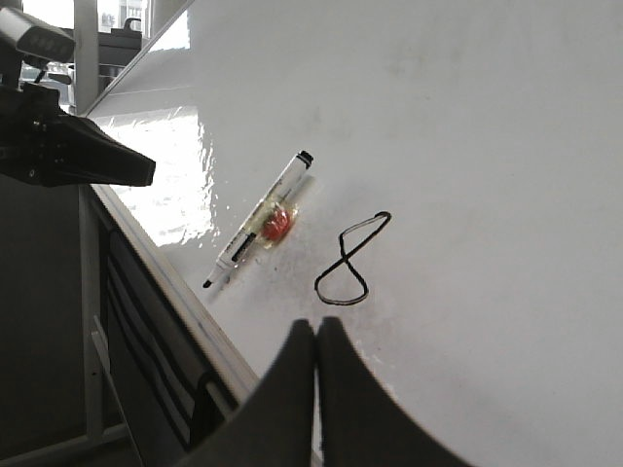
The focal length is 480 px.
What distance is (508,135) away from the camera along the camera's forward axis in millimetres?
318

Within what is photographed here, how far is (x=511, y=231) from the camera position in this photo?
28.2 cm

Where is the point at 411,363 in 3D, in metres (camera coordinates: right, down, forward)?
(0.055, 0.080, 0.273)

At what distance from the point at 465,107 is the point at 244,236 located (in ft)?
0.65

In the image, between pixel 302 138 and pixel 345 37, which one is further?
pixel 345 37

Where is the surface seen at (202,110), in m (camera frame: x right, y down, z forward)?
(-0.142, -0.143, 0.605)

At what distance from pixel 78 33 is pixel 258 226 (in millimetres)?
725

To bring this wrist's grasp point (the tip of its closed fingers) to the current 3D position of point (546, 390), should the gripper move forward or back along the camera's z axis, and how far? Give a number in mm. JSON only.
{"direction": "forward", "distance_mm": 111}

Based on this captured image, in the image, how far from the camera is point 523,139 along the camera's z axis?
31.0 centimetres

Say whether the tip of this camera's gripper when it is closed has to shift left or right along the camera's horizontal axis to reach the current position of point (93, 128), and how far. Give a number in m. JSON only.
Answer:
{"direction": "left", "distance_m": 0.169}

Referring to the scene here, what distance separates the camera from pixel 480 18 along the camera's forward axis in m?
0.39

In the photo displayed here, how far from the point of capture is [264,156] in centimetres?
47.3

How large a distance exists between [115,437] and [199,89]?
963 mm

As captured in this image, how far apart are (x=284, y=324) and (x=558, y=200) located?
0.637ft

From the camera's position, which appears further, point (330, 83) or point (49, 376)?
point (49, 376)

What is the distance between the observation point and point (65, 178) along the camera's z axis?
358 mm

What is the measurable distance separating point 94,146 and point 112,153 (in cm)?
1.3

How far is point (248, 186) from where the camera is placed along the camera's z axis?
46.1 centimetres

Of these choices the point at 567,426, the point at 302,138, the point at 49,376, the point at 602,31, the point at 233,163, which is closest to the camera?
the point at 567,426

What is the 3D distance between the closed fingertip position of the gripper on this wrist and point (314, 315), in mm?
216

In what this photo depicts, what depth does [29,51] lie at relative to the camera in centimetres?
34.9

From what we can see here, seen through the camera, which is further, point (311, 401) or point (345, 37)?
point (345, 37)

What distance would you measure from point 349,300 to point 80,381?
3.324ft

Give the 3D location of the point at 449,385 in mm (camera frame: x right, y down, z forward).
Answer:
(71, 86, 255)

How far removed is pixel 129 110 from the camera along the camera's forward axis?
75.4 cm

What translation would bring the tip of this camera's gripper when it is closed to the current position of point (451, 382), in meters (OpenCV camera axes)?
(0.072, 0.053, 0.138)

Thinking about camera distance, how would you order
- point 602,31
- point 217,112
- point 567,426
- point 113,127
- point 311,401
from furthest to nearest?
point 113,127, point 217,112, point 602,31, point 567,426, point 311,401
